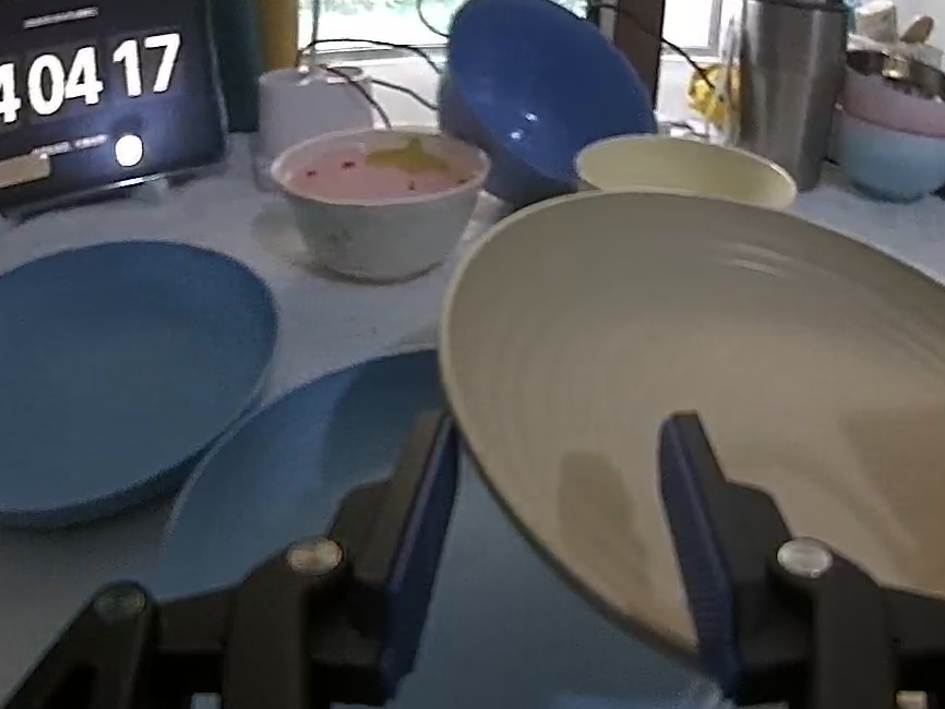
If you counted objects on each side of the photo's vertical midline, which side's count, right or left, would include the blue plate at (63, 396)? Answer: Left.
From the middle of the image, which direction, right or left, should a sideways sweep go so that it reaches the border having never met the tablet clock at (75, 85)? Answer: Right.
